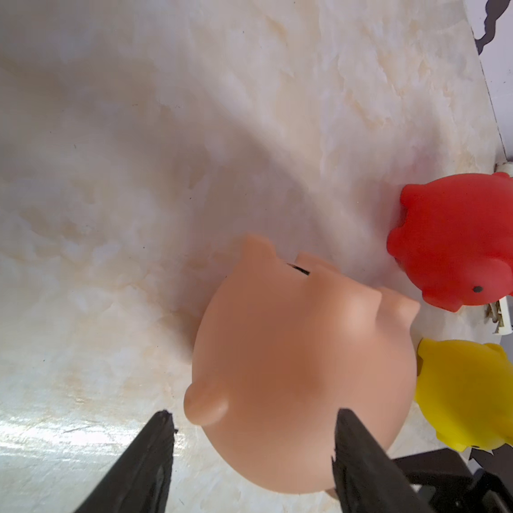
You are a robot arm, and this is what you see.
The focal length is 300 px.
| end effector to the red piggy bank axial | 16.4 centimeters. |
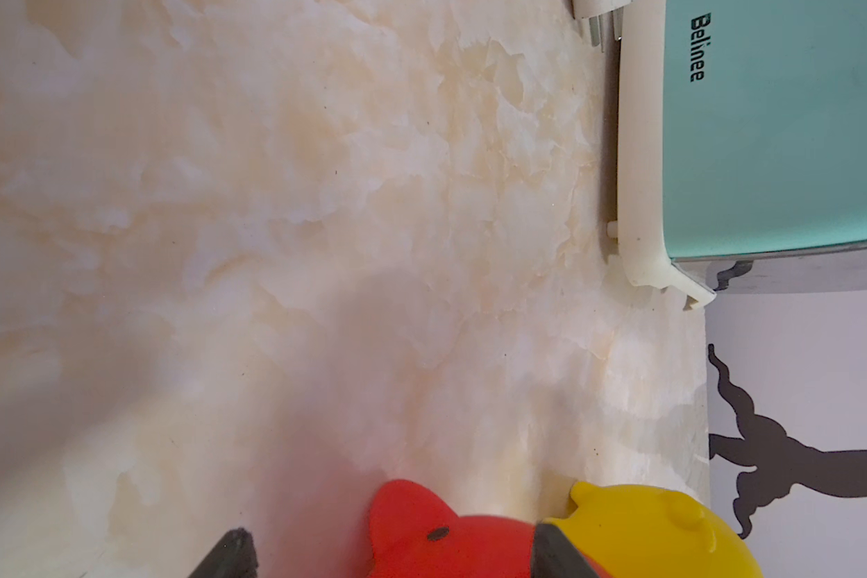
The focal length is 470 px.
| end effector to the yellow piggy bank axial | 8.0 centimeters. |
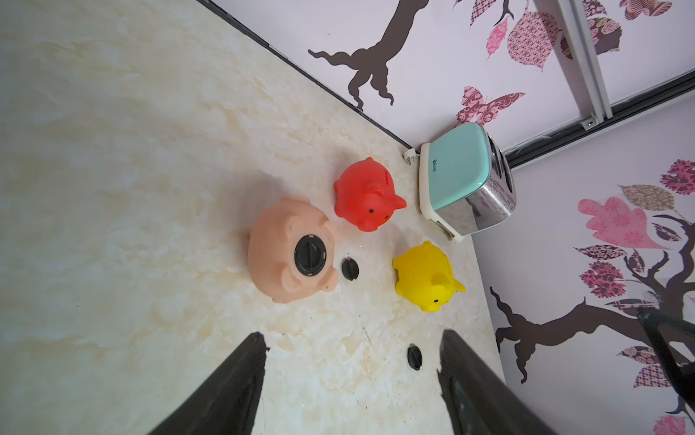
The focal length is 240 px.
| end effector to the peach-pink piggy bank at column 293, row 242 axial | 15.8 centimeters. |
